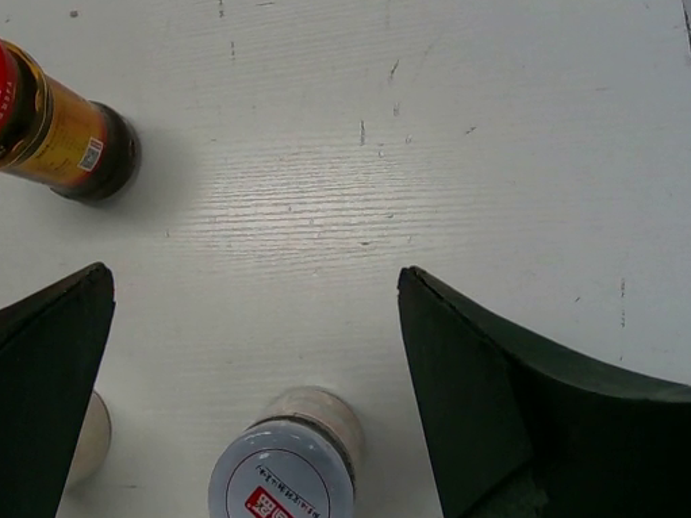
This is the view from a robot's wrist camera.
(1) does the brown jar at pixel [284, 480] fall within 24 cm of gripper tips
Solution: Yes
